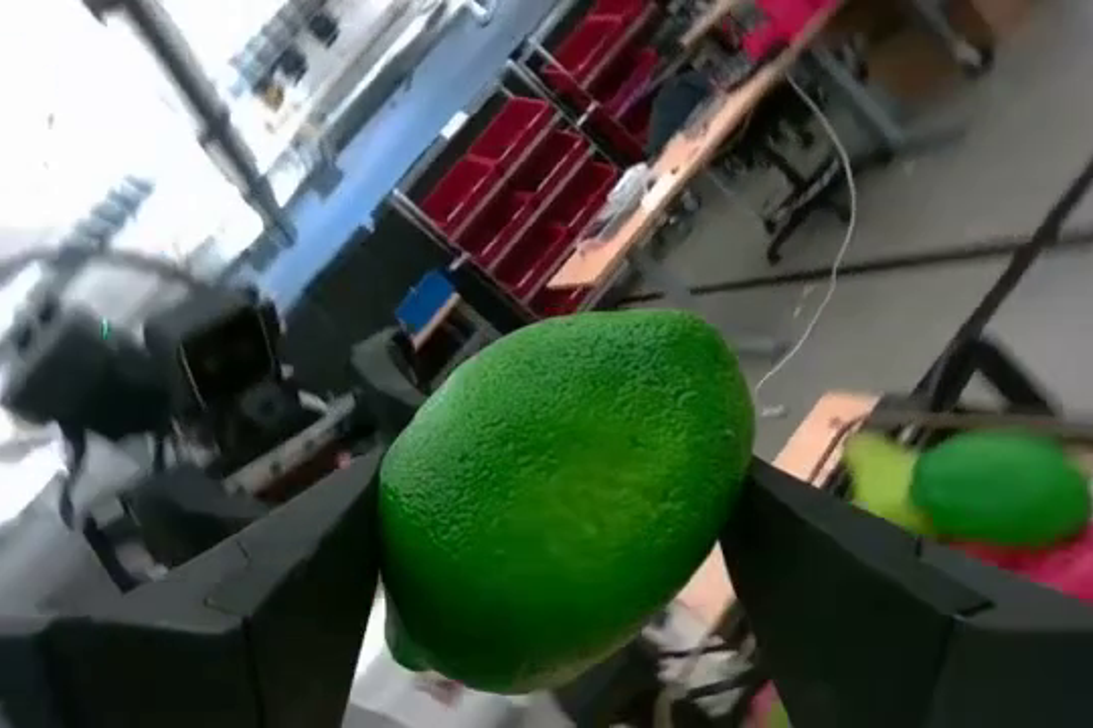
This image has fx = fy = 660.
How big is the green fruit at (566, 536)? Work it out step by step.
True size ≈ 5.3 cm
Edges: (566, 318), (566, 680)
Size in the image = 680 - 318 = 362 px
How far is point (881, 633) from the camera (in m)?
0.066
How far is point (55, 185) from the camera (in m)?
3.274
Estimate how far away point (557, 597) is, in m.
0.086
